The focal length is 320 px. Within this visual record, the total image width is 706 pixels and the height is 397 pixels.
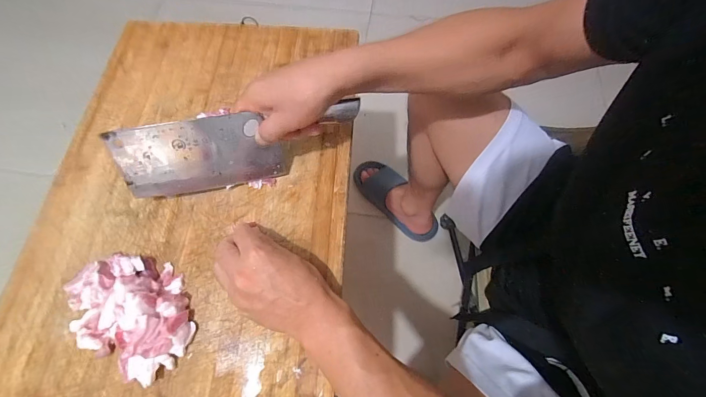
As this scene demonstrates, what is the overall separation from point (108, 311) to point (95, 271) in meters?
0.053

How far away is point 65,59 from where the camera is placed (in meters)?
1.645

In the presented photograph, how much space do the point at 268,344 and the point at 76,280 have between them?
0.221 m

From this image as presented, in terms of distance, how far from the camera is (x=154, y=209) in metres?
0.414

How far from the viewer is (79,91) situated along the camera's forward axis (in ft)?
5.595

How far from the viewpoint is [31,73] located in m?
1.568

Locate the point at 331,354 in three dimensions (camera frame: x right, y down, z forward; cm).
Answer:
(-2.0, 14.5, 30.0)

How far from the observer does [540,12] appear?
0.330 meters

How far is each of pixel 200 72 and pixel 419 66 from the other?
0.354 m

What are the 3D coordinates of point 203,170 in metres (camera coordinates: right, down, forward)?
(-0.183, -0.034, 0.395)

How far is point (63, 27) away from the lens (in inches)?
62.89

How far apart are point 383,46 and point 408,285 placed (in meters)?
0.636

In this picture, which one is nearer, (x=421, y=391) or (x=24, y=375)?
(x=421, y=391)

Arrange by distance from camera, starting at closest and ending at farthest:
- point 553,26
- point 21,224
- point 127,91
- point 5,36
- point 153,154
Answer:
1. point 553,26
2. point 153,154
3. point 127,91
4. point 21,224
5. point 5,36

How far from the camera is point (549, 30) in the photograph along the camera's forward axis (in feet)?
1.068

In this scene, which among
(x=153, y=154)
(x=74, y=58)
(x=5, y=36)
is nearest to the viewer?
(x=153, y=154)

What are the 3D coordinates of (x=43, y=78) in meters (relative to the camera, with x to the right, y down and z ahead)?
(-1.535, -0.595, 1.606)

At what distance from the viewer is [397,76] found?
0.344 m

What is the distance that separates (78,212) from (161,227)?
11.3cm

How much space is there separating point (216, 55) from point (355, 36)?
0.740ft

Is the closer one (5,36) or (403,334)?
(403,334)

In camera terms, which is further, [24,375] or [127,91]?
[127,91]

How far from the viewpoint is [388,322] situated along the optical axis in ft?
2.571
